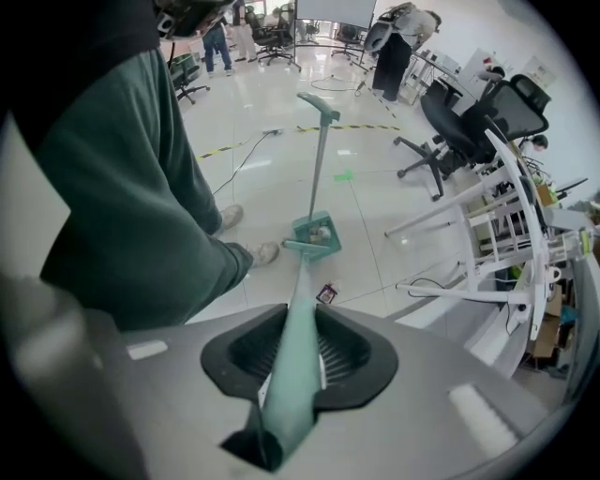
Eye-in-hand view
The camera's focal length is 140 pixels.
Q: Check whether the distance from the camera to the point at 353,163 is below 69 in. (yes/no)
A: yes
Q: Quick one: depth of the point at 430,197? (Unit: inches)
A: about 37.7 in
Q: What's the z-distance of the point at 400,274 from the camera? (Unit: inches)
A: about 31.8 in
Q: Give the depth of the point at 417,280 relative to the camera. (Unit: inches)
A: about 31.4 in
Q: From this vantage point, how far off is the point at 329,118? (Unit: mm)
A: about 224 mm
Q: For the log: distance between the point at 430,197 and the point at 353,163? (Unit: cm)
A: about 75.7 cm
